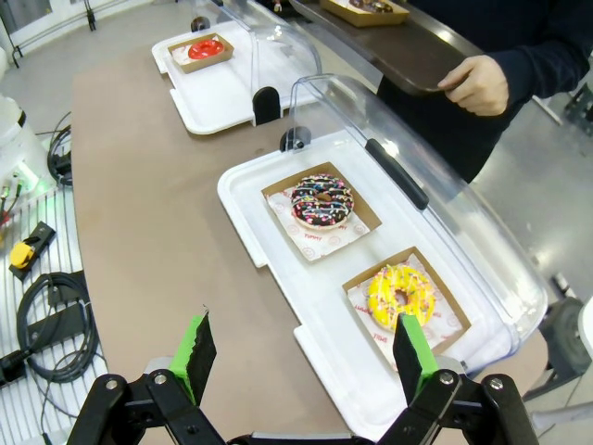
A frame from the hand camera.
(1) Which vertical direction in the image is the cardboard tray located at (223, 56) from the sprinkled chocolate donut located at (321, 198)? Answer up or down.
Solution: up
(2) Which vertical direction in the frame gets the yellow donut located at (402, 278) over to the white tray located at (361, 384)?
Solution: down
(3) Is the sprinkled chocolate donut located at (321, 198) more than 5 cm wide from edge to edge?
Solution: yes
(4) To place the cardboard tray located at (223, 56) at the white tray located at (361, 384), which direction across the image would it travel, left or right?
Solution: right
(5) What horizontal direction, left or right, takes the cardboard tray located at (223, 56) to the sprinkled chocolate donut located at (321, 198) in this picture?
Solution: right
